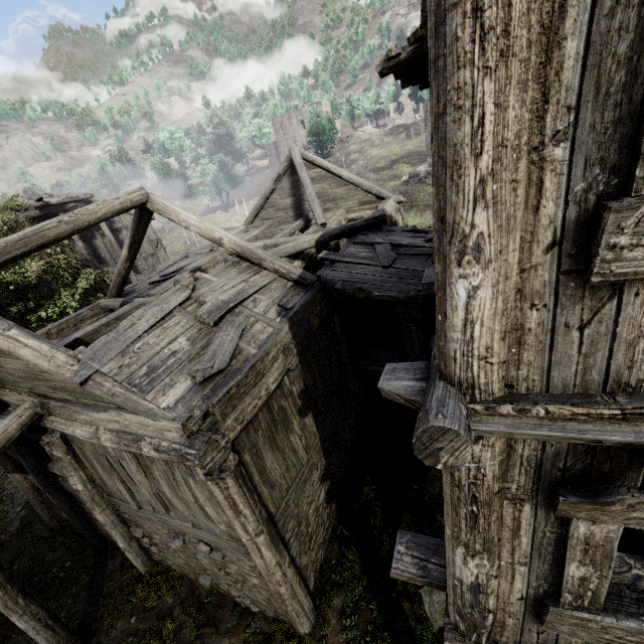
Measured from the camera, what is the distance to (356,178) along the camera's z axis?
50.1ft

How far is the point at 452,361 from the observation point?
1829 mm

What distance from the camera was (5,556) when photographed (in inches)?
422

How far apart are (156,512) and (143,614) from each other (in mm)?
3436

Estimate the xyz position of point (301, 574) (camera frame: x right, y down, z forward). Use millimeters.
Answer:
(-447, 5464, 6980)

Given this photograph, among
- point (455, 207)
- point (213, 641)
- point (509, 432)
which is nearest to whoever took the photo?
point (455, 207)

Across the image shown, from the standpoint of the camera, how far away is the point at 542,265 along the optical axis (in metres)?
1.48

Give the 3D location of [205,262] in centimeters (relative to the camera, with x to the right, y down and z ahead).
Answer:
(-480, -247, 1329)

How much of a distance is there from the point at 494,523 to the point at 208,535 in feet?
19.5

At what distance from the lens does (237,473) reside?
5.12m

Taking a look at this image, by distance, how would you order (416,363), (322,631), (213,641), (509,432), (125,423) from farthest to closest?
(213,641) > (322,631) > (125,423) > (416,363) > (509,432)

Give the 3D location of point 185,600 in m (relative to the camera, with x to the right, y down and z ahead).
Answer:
(-3.39, 6.93, 8.02)

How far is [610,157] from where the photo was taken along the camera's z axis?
1242mm

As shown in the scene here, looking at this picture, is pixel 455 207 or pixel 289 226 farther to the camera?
pixel 289 226

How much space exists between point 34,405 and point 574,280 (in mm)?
9092

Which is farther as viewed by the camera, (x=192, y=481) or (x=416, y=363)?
(x=192, y=481)

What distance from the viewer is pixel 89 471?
7.49 meters

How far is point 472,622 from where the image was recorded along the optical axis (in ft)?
9.25

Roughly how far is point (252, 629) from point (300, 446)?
4.19 meters

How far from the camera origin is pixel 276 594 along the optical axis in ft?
20.0

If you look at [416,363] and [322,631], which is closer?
[416,363]

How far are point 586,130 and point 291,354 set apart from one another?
6043mm

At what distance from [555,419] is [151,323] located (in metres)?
6.19
